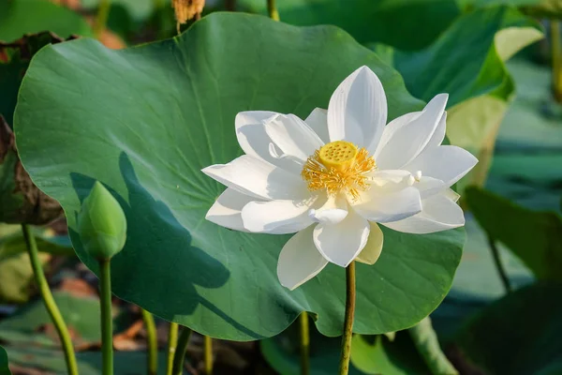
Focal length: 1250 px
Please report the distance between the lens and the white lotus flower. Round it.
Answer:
94 centimeters
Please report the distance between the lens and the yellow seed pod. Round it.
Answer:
94 centimeters
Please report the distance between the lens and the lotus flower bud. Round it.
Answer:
87 centimeters
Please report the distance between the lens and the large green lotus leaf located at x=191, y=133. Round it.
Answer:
113 centimeters
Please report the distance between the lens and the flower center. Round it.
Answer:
94 centimeters
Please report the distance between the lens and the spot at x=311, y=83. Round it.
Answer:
119 centimeters
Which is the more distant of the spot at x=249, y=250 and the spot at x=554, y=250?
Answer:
the spot at x=554, y=250
